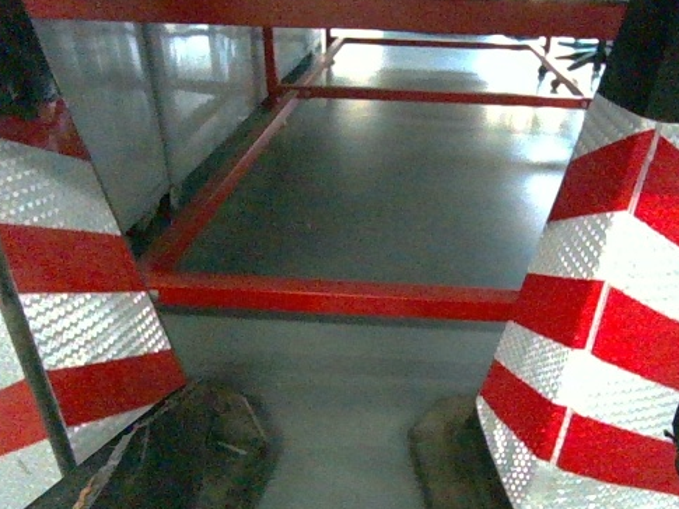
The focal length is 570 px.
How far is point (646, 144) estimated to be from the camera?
0.410 m

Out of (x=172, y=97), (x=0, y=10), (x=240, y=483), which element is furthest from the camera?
(x=172, y=97)

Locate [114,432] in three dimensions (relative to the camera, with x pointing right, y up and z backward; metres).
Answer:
(-0.214, -0.171, -0.553)

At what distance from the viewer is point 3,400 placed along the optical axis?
0.478 m

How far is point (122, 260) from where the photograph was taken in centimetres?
55.7

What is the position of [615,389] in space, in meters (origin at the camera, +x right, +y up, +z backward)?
(0.250, -0.123, -0.486)

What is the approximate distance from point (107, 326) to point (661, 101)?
50.4 cm

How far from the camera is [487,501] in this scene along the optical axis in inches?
25.19

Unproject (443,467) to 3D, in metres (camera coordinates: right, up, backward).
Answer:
(0.133, -0.275, -0.706)

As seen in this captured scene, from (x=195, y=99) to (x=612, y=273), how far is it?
3.981ft

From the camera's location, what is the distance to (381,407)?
2.752 ft

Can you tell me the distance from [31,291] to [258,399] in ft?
1.491

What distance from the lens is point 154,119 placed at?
123.8cm

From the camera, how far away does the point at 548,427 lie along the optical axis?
1.692 ft

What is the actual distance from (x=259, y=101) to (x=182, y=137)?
653 millimetres

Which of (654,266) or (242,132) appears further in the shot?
(242,132)

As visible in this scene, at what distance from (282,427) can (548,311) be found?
44.2 cm

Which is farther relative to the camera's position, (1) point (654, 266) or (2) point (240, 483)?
(2) point (240, 483)

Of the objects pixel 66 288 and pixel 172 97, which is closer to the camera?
pixel 66 288

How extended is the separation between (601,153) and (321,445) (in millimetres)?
533

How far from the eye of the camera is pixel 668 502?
1.805 ft

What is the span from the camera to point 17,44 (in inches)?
17.77

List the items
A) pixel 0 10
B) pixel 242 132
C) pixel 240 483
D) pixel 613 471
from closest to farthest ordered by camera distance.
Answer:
pixel 0 10, pixel 613 471, pixel 240 483, pixel 242 132
